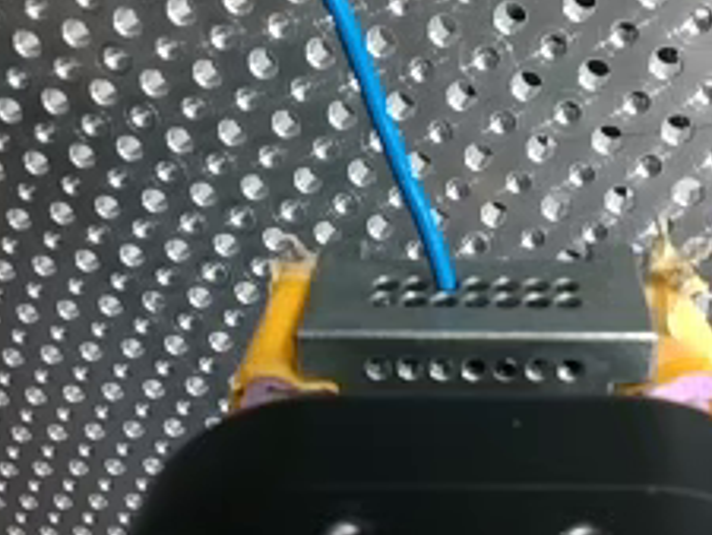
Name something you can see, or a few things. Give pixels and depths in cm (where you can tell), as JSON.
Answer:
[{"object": "small grey connector", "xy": [469, 305], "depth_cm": 11.6}, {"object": "blue cable", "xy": [356, 55]}]

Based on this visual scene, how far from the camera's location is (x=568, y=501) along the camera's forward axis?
0.245 feet

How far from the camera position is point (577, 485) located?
0.249 ft

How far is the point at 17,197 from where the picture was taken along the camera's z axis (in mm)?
361

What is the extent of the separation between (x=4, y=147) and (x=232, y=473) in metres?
0.299

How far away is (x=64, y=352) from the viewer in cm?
40.0

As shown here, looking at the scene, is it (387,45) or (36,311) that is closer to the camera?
(387,45)

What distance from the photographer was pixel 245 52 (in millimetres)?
295

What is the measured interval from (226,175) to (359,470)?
0.826 feet

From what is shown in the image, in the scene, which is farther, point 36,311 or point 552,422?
point 36,311

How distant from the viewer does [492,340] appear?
0.360 feet

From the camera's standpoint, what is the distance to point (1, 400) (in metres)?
0.435

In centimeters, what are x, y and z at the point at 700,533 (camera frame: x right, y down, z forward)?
(2.6, 2.0, 7.1)

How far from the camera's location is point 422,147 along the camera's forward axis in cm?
29.1

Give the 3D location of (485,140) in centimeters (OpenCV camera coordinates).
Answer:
(3.9, -3.8, 28.2)

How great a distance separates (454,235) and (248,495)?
0.759 feet

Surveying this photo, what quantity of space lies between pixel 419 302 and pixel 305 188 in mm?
202

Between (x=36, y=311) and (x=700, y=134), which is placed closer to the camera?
(x=700, y=134)
